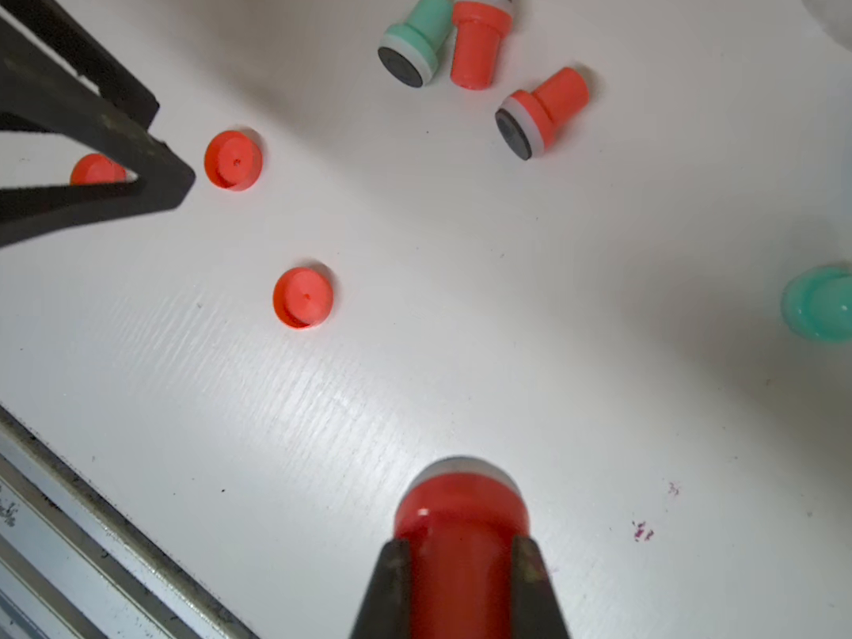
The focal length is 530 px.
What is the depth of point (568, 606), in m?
0.219
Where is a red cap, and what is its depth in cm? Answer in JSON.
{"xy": [233, 157], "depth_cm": 25.6}
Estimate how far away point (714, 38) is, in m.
0.224
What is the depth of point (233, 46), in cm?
26.3
